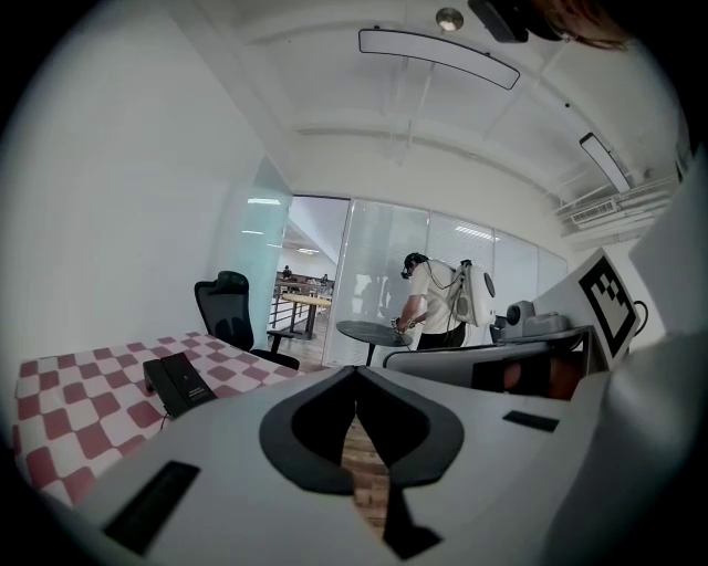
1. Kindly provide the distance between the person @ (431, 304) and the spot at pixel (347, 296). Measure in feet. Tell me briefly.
Best guess: 4.1 feet.
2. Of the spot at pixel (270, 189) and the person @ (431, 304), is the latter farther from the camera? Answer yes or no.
No.
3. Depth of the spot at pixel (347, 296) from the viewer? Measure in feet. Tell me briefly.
I'd say 7.2 feet.
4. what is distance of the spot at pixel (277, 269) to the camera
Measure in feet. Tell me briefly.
That's 7.6 feet.
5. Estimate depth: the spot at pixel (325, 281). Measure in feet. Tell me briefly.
Maybe 9.5 feet.
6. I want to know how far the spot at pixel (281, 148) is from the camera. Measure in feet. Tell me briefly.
Roughly 6.3 feet.
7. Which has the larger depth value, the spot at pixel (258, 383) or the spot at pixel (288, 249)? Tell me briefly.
The spot at pixel (288, 249) sits farther back.
